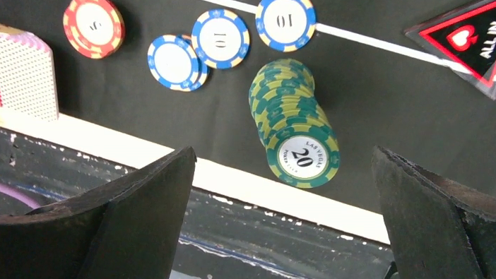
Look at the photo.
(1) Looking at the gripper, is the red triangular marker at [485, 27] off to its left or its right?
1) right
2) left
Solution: 1
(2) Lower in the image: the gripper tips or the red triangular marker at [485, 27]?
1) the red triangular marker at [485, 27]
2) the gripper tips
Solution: 2
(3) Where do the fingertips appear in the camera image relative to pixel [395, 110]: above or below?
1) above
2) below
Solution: 2
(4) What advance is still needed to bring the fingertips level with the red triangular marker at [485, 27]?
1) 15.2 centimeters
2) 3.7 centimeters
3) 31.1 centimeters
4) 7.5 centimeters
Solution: 4
